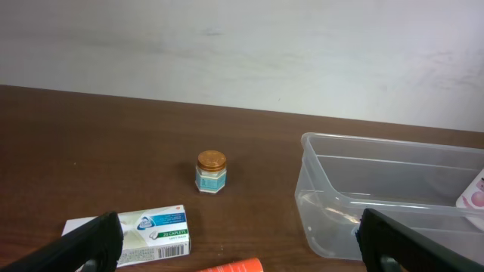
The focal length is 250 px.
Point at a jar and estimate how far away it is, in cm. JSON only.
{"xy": [210, 165], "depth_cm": 33.1}
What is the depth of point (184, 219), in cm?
27.3
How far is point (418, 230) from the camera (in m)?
0.256
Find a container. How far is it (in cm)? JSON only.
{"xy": [405, 178], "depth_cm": 37.0}
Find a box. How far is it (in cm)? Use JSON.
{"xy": [155, 227], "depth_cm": 26.1}
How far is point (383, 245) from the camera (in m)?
0.080
